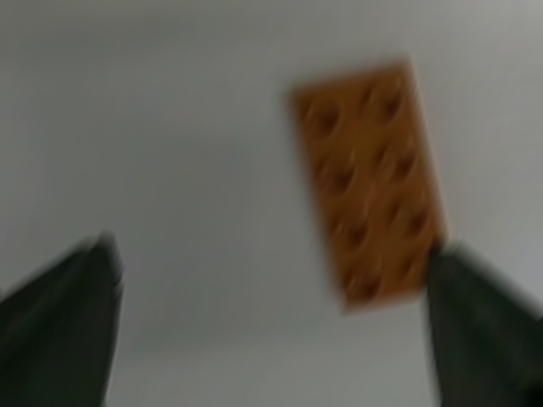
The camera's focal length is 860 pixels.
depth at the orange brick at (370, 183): 9 inches
